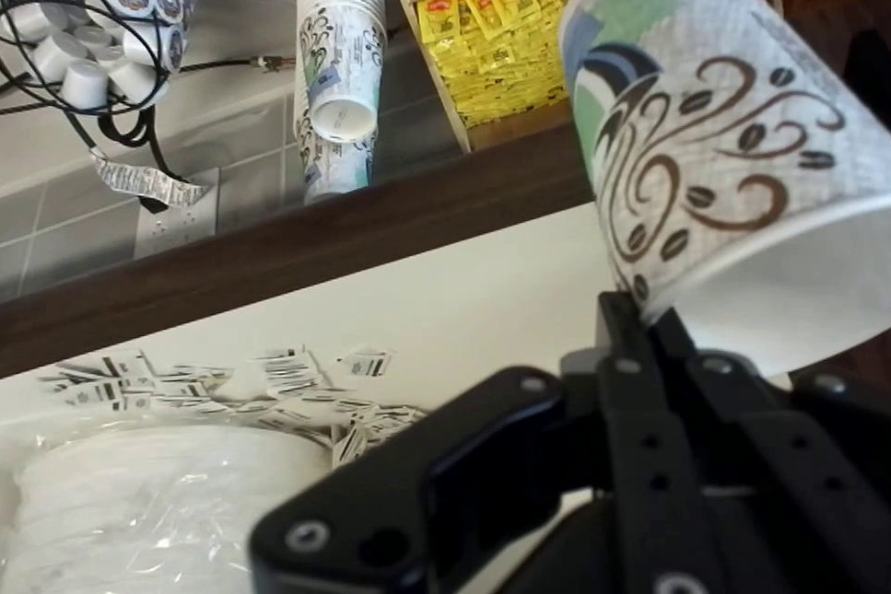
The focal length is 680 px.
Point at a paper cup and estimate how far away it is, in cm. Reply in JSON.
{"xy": [758, 227], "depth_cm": 12.8}
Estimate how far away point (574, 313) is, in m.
0.443
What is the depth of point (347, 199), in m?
0.391
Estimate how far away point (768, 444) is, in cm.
9.7
